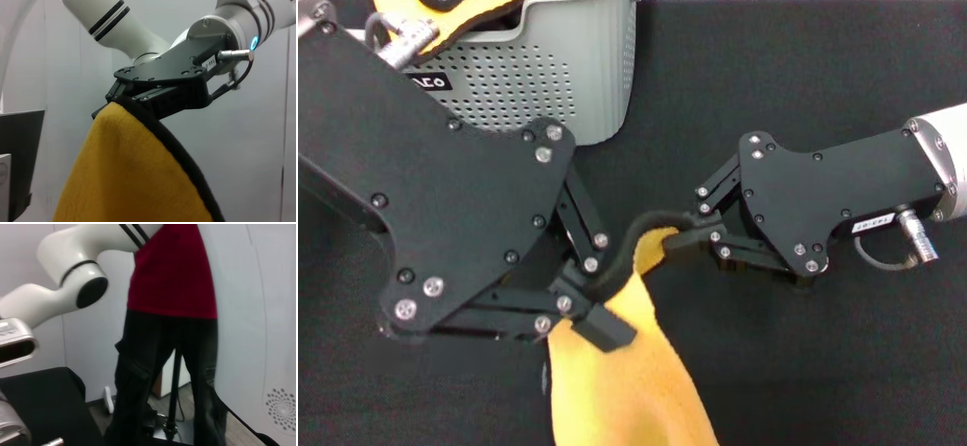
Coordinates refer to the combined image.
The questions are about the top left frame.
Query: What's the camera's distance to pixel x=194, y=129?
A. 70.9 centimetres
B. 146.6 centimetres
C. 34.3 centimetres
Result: A
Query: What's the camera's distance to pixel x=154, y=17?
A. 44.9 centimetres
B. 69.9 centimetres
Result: B
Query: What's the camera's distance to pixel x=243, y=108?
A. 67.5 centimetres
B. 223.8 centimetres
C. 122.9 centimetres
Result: A
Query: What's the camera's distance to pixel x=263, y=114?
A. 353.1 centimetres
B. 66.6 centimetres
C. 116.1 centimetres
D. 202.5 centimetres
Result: B
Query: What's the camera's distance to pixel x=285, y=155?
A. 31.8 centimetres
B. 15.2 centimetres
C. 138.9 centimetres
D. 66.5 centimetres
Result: D
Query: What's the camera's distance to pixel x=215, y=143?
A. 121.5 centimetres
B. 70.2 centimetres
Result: B
